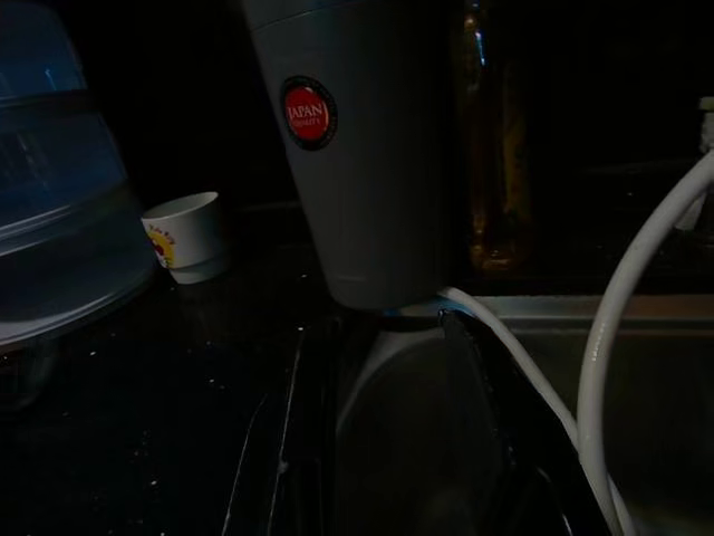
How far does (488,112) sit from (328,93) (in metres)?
0.114

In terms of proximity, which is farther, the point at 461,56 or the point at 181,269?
the point at 181,269

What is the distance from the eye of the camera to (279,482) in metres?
0.061

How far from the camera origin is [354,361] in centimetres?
33.4

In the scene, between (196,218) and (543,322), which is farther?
(196,218)

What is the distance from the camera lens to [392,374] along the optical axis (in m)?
0.341

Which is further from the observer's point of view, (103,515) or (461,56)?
(461,56)

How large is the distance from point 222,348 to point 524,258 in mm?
254

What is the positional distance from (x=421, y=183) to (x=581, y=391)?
178 millimetres

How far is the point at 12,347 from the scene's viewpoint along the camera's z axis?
43.5 centimetres

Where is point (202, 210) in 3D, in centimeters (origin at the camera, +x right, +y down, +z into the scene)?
(-16.3, -5.0, 47.3)

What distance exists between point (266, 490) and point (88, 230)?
492mm

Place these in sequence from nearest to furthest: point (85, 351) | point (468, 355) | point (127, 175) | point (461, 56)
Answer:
point (468, 355) < point (461, 56) < point (85, 351) < point (127, 175)

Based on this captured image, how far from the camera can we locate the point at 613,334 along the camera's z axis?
18.4 centimetres

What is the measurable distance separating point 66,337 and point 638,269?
0.479m

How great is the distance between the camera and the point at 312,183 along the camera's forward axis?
0.320 metres

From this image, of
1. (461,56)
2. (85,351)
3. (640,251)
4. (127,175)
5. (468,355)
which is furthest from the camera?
(127,175)

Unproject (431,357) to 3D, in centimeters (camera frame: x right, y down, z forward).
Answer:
(5.7, 7.6, 34.2)

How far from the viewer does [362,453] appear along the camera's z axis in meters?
0.311

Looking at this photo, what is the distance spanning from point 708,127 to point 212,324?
403mm

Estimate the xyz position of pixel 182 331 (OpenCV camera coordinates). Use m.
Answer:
(-0.154, 0.064, 0.396)

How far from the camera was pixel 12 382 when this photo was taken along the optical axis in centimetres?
37.7

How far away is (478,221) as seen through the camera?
0.355 metres
